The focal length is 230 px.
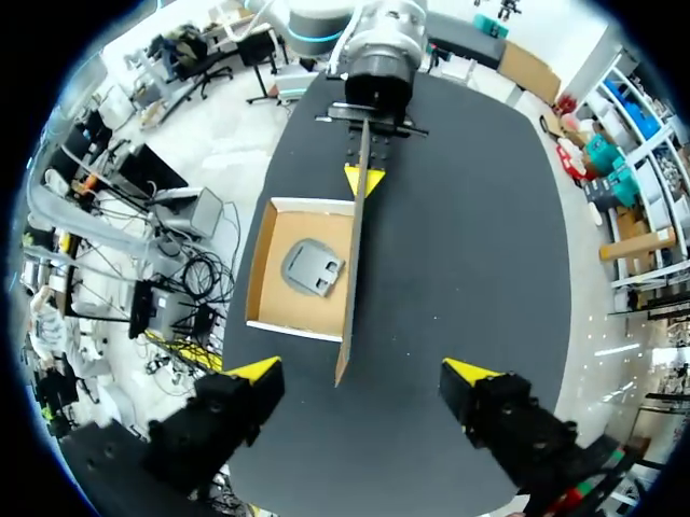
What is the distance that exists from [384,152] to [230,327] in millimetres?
349

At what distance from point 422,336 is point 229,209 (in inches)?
47.49

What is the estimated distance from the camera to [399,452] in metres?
0.294

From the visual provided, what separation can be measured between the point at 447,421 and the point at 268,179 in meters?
0.544

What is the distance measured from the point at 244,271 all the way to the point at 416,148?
0.404 meters

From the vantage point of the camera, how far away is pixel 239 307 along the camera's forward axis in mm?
334

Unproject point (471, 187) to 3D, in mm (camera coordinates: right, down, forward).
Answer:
(220, -174, 385)

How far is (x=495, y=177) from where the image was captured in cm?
39.4

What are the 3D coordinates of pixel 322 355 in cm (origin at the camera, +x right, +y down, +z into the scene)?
(-5.7, 12.1, 32.4)

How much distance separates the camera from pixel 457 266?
1.162 ft

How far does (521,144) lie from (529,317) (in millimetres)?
463

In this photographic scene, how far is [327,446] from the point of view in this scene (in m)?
0.294

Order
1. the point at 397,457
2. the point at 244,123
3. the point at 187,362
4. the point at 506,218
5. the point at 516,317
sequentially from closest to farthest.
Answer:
the point at 397,457, the point at 516,317, the point at 506,218, the point at 187,362, the point at 244,123

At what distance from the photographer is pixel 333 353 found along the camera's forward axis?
1.064 feet

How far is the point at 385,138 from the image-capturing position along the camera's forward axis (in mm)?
227

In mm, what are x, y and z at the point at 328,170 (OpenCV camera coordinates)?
(-59, -194, 381)

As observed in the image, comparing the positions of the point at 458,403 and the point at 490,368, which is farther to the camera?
the point at 490,368

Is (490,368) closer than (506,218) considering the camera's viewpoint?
Yes

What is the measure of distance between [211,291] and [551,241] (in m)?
1.348

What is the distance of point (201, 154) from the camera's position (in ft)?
4.150

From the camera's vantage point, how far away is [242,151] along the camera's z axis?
1250 millimetres

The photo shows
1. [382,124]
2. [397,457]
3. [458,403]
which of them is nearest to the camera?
[458,403]

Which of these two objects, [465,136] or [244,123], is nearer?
[465,136]
